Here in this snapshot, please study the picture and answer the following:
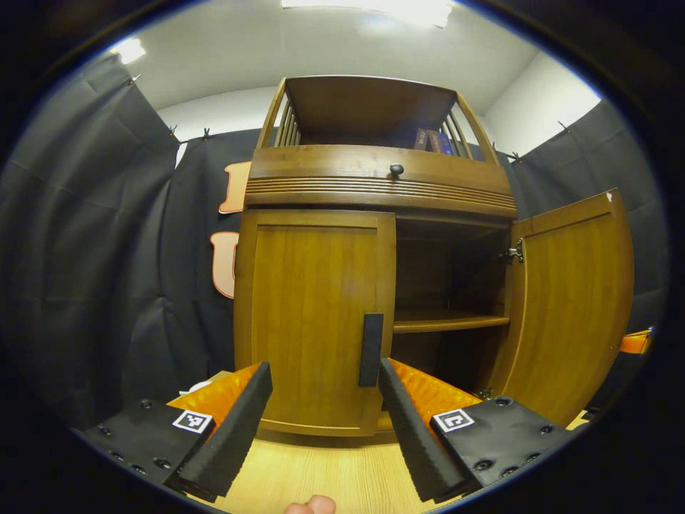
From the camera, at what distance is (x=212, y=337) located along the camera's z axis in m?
0.87

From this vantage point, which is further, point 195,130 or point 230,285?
point 195,130

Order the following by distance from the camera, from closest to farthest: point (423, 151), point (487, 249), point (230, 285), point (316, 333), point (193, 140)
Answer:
point (316, 333)
point (423, 151)
point (487, 249)
point (230, 285)
point (193, 140)

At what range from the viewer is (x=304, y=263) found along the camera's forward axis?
385 mm

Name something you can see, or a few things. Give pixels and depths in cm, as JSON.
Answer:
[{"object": "shoe cabinet", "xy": [379, 178], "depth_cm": 40.6}]

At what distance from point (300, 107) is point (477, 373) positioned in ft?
3.65

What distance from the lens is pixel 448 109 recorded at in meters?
0.60

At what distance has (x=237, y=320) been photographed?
0.36 metres

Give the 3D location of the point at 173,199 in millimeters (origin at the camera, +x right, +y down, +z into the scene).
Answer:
(-828, -332, 866)

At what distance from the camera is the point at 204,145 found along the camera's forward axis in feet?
3.17

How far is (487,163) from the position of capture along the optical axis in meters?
0.41

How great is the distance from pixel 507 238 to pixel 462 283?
26.7 centimetres

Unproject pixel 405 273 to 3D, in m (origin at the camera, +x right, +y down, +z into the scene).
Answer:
(0.206, 0.058, 0.721)

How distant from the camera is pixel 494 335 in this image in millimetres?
418

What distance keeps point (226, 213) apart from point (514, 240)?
3.362 ft

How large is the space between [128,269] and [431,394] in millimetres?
1034

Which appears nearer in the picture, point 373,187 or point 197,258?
point 373,187

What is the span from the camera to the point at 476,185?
40.1 cm
